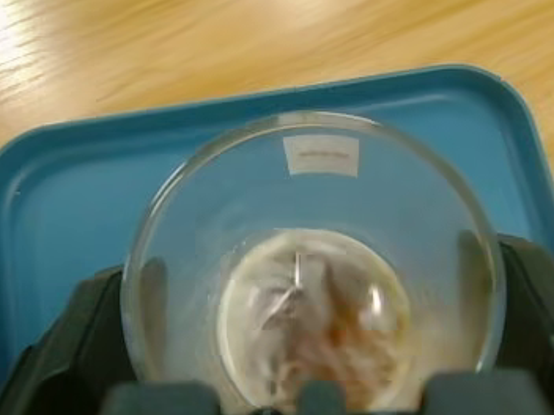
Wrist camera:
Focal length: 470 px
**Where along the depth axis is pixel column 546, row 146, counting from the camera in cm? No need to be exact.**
22

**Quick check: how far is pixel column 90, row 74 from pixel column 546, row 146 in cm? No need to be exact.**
21

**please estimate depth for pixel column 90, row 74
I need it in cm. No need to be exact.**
24

